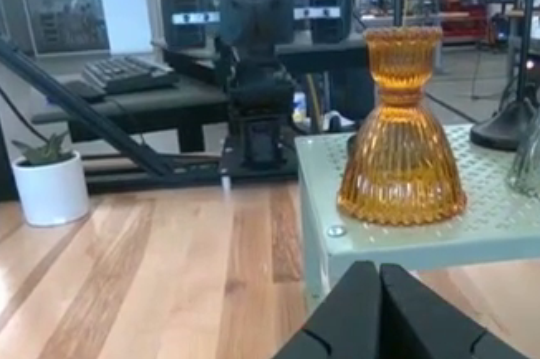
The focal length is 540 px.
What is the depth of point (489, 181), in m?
0.314
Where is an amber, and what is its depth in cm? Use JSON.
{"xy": [401, 133], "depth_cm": 27.1}
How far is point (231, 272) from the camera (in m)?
0.511
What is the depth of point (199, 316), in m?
0.443
